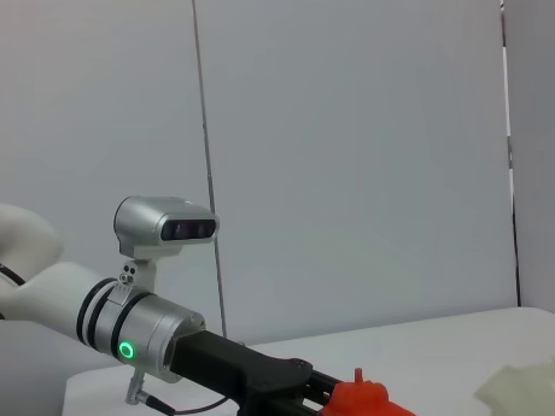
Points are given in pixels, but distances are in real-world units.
how far is it pixel column 185, row 412 to pixel column 319, row 364
Answer:
Roughly 17.9cm in a straight line.
What's the distance to pixel column 488, row 273 from the camera position?
Answer:
I'd say 98.8cm.
If you stretched a string from pixel column 380, row 350 straight to pixel column 461, row 65, how long would it be?
Answer:
Just about 38.2cm.
Need depth of pixel column 461, row 65 from the camera.
Answer:
94.7cm, roughly.
